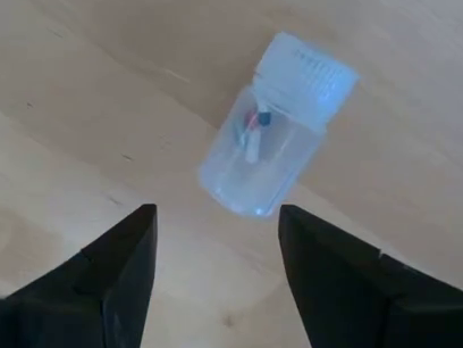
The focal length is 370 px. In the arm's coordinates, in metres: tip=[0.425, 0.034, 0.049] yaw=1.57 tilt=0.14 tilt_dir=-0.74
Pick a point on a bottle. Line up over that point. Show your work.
Bottle: at (272, 132)
Where the gripper would land: (227, 142)
Error right in the picture ~ 0.018 m
Error up in the picture ~ 0.006 m
Picture right, in the arm's axes = (cos(yaw), sin(yaw)) = (cos(1.57), sin(1.57)) = (0.001, 1.000)
Picture up, in the arm's axes = (-sin(yaw), cos(yaw)) = (-1.000, 0.001)
Move = error right * picture right + error up * picture up = 0.018 * (0.001, 1.000) + 0.006 * (-1.000, 0.001) = (-0.006, 0.018) m
Goal = tip + move = (0.425, 0.034) + (-0.006, 0.018) = (0.419, 0.052) m
Length of the move = sqrt((-0.006)**2 + 0.018**2) = 0.019 m
Lined up already (within 0.02 m)? 0.019 < 0.02, so yes
